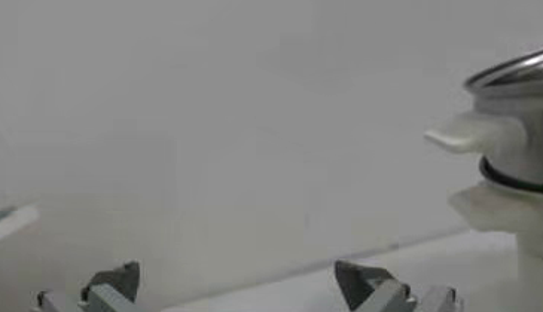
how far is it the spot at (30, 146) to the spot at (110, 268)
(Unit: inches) approximately 8.7 inches
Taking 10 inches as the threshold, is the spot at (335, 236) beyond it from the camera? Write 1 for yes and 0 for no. 1
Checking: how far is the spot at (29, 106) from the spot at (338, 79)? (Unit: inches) approximately 17.7 inches
